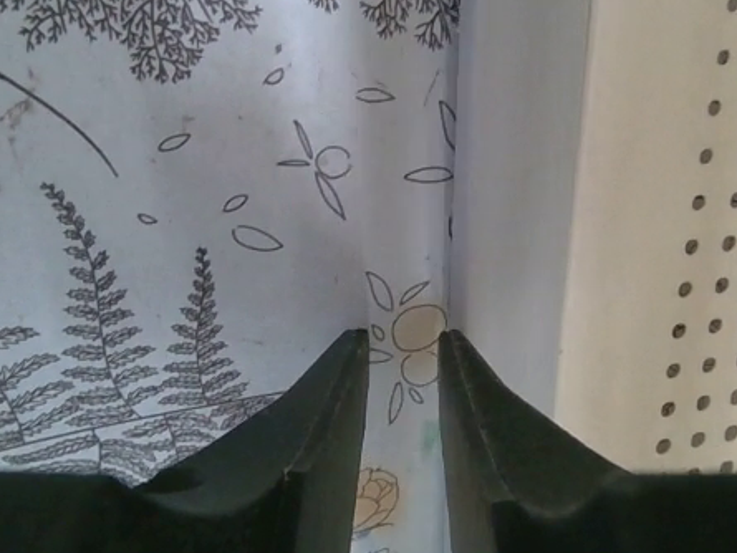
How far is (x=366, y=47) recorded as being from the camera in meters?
0.133

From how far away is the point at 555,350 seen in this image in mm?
165

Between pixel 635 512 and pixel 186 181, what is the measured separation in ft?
0.359

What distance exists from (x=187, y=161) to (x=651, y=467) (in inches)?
5.66

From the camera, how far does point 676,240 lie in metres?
0.163

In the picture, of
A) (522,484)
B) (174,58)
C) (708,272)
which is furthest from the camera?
(708,272)

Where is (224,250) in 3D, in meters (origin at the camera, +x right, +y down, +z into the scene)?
(-0.027, -0.005, 0.137)

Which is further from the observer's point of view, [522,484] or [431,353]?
[431,353]

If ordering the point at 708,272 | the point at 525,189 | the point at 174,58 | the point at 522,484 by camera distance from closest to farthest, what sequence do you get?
the point at 522,484 → the point at 174,58 → the point at 525,189 → the point at 708,272

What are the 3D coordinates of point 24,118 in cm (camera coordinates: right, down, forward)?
(-5.7, -2.6, 12.0)

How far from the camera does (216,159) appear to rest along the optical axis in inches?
5.16

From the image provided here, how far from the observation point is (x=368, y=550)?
172 mm

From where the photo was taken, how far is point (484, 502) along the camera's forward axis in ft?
0.251

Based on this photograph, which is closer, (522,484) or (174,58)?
(522,484)

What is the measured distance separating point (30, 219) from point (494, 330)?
9.5cm

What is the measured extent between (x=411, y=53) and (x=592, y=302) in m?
0.071

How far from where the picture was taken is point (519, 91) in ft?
0.456

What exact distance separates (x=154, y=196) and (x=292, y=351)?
1.65 inches

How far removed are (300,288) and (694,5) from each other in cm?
10.1

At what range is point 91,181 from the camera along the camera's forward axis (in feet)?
0.414

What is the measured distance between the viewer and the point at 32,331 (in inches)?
5.17

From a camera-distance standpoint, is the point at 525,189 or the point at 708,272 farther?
the point at 708,272

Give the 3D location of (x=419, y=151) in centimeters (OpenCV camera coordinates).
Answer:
(1.1, -2.5, 14.3)
